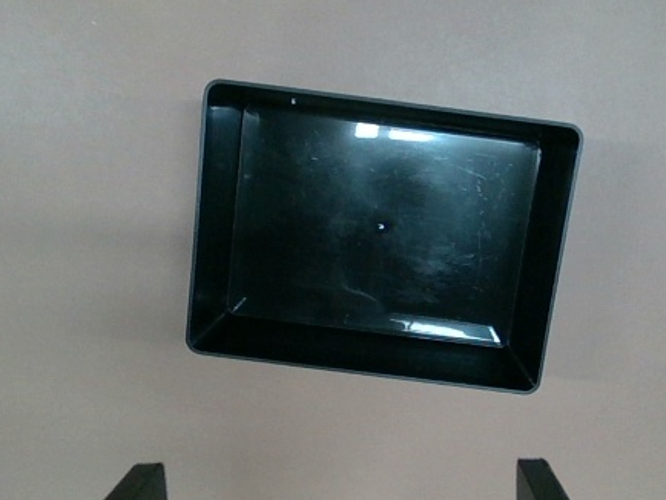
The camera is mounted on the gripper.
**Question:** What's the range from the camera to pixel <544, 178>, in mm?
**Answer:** 565 mm

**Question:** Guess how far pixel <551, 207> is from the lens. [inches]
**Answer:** 21.1 in

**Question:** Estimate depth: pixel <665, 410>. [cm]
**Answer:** 61.0 cm

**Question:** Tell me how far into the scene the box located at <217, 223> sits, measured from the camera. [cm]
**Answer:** 57.3 cm

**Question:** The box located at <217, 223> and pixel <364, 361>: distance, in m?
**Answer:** 0.190 m

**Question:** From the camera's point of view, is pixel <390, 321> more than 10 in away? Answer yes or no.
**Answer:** yes

